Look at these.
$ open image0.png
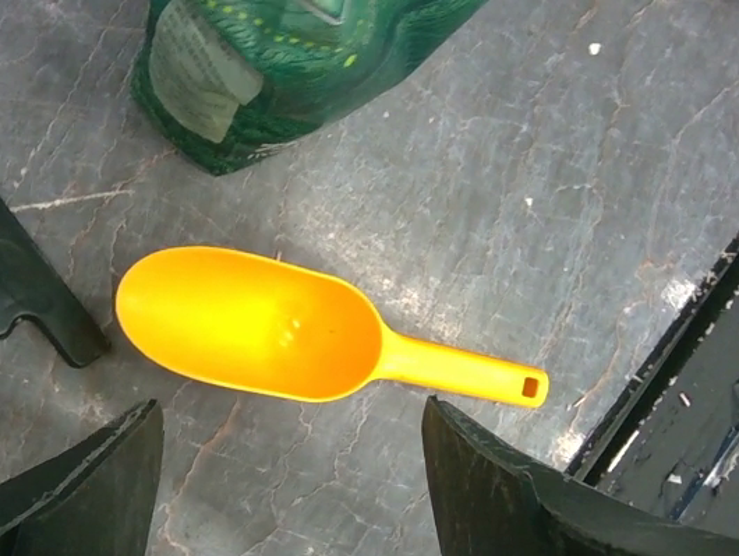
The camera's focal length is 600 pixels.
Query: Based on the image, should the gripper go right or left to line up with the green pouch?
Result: Left
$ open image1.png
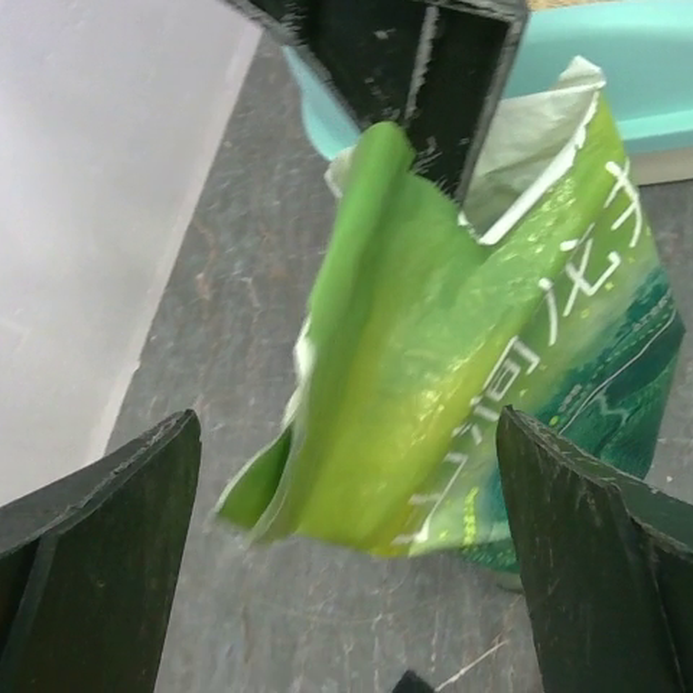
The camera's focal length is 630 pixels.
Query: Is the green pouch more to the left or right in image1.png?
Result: Right
